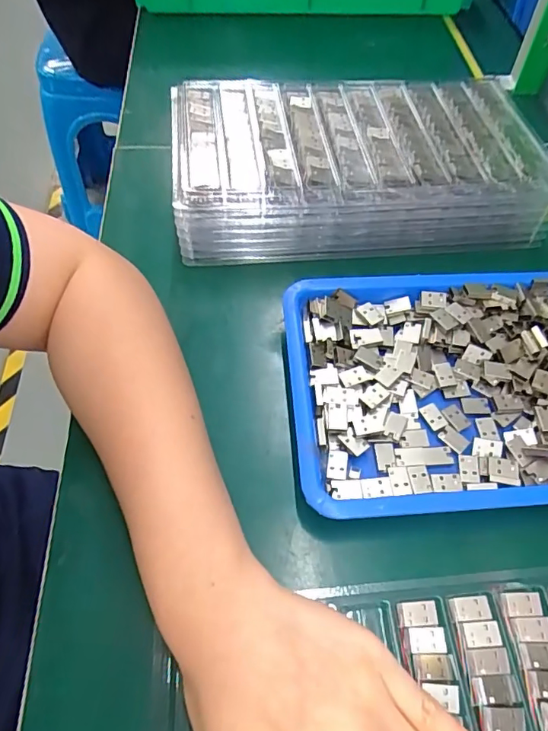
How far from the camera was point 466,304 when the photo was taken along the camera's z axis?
34.7cm

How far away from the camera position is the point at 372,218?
1.233ft

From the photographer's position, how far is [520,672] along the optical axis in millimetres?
228

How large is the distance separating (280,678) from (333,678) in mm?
22

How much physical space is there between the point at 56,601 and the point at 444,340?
0.926 feet

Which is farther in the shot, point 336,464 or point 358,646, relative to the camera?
point 336,464

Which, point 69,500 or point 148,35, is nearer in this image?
point 69,500

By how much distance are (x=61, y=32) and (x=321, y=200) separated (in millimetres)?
1347

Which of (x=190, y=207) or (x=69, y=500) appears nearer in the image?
(x=69, y=500)

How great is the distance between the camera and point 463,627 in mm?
240

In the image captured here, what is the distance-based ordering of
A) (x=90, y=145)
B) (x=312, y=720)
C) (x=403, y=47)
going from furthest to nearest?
(x=90, y=145)
(x=403, y=47)
(x=312, y=720)

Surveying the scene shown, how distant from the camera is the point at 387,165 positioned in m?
0.385

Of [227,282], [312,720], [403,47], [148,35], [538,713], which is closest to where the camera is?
[312,720]

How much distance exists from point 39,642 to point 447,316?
309mm

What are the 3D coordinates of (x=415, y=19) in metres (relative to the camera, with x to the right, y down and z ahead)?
(0.187, -0.451, 0.671)

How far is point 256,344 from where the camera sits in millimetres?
352

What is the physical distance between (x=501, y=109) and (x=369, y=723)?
459 millimetres

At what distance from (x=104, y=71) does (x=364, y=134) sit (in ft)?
3.873

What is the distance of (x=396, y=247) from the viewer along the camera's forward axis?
401mm

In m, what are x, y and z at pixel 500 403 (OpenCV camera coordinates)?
(0.147, 0.025, 0.312)

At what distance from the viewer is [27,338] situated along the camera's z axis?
11.56 inches

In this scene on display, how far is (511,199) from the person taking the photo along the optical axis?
0.373 meters

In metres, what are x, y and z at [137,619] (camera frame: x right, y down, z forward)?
(-0.069, 0.130, 0.246)
